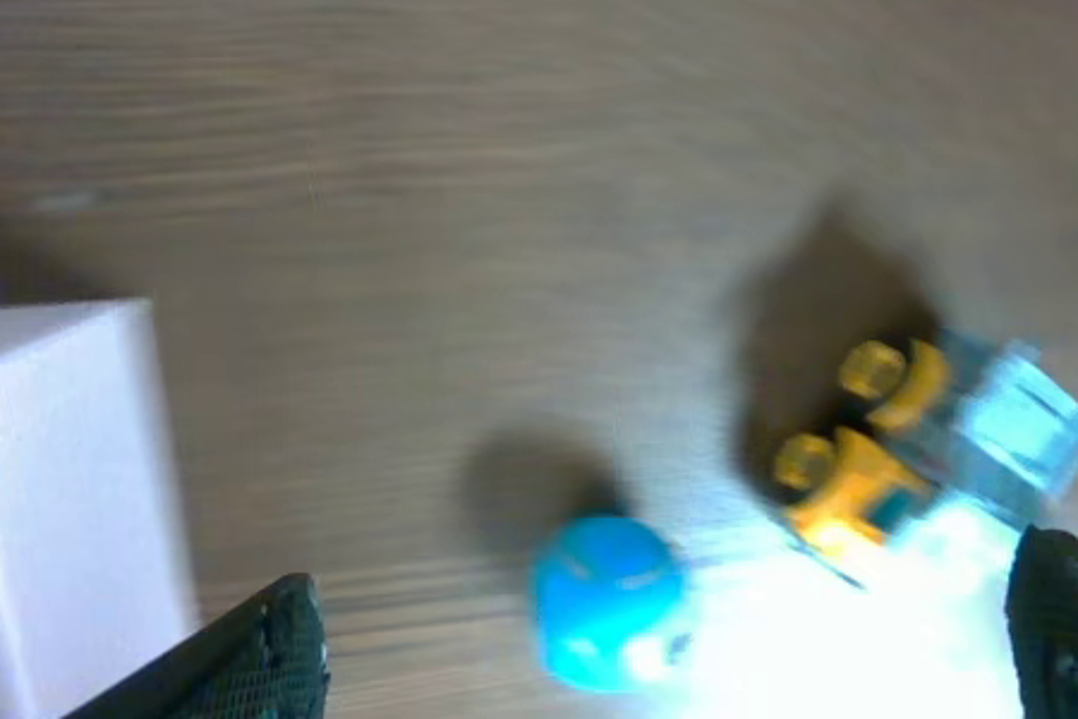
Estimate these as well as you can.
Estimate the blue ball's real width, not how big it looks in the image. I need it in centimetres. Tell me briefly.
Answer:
Somewhere near 5.0 cm.
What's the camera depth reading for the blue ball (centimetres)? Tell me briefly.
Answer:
It's about 25.3 cm away.
